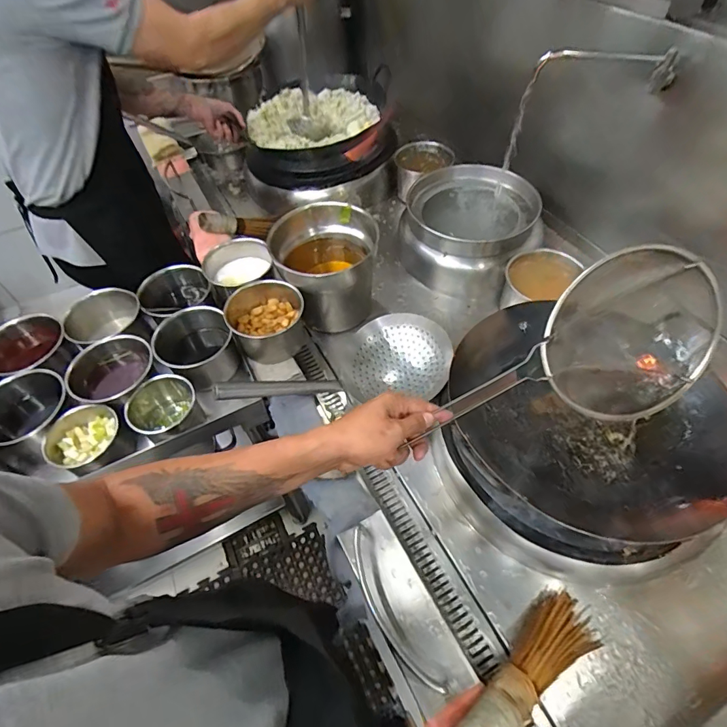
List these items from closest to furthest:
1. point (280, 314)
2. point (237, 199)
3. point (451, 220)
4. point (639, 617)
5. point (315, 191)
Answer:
point (639, 617)
point (280, 314)
point (451, 220)
point (315, 191)
point (237, 199)

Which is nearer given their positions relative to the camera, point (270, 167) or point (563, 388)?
point (563, 388)

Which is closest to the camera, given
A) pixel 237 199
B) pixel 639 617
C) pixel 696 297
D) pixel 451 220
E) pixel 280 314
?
pixel 696 297

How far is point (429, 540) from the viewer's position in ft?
2.456

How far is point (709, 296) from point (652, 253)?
0.348 ft

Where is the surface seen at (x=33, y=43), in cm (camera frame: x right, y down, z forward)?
(-64.6, -62.6, 83.1)

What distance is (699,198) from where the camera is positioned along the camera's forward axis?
94.1 centimetres

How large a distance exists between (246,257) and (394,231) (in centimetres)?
41.7

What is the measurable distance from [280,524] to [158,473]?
1.140 meters

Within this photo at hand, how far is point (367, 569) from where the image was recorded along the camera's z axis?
2.086 ft

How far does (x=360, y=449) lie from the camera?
0.434 metres

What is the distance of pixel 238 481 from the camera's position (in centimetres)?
42.5

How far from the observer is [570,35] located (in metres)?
0.859

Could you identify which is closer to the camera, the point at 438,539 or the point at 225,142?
the point at 438,539

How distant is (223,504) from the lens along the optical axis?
0.427 m

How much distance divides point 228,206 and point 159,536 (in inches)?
51.04

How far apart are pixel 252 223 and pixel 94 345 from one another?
506 mm

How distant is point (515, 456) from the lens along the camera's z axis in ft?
2.250

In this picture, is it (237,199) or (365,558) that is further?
(237,199)

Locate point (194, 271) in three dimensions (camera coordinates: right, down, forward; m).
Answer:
(-0.404, -0.220, 1.016)

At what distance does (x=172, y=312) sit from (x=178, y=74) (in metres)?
0.982

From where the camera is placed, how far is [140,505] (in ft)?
1.339

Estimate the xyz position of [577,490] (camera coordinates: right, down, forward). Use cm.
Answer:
(33.1, 19.6, 65.8)
